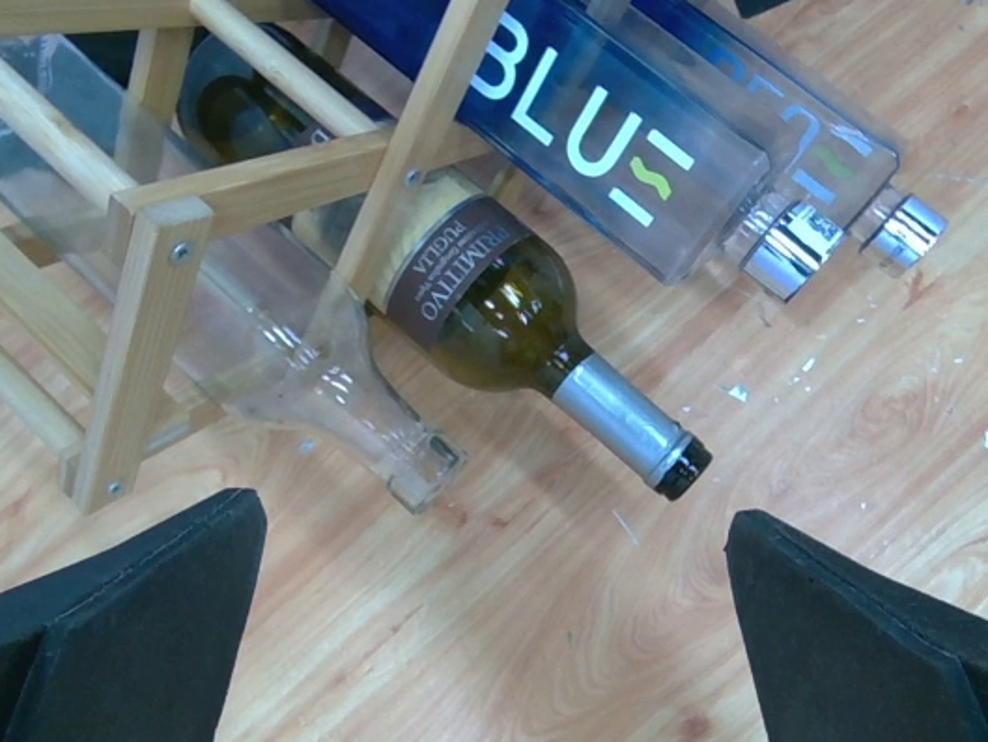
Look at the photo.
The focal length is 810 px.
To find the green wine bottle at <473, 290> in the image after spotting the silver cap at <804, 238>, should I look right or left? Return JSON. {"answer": "left"}
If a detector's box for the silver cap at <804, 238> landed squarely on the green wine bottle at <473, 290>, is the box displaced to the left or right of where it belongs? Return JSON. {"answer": "left"}
